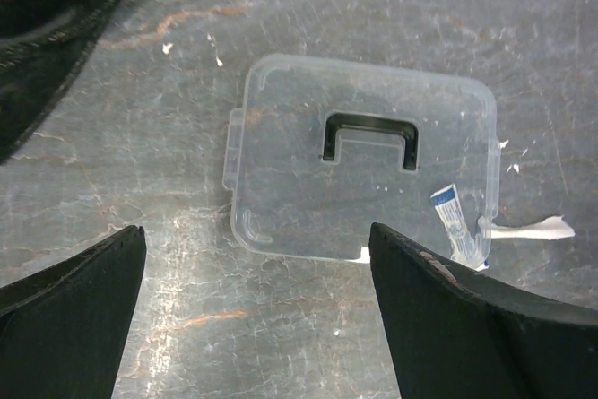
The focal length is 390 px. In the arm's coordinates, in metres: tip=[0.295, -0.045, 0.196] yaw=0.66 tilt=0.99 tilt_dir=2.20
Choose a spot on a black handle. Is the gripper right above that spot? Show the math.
Black handle: pixel (361, 122)
Spot straight below the gripper: (246, 231)
Offset right in the picture ≈ 0.094 m
Offset up in the picture ≈ 0.089 m
Picture right, in the arm's axes = (cos(yaw), sin(yaw)) = (cos(0.66), sin(0.66)) = (0.790, 0.613)
Picture up, in the arm's axes = (-sin(yaw), cos(yaw)) = (-0.613, 0.790)
Move = offset right × picture right + offset up × picture up = 0.094 × (0.790, 0.613) + 0.089 × (-0.613, 0.790) = (0.020, 0.128) m
New position = tip + move = (0.295, -0.045) + (0.020, 0.128) = (0.315, 0.083) m
Length of the move = √(0.020² + 0.128²) = 0.130 m
Lined up (within 0.02 m)? 0.130 ≥ 0.02, so no
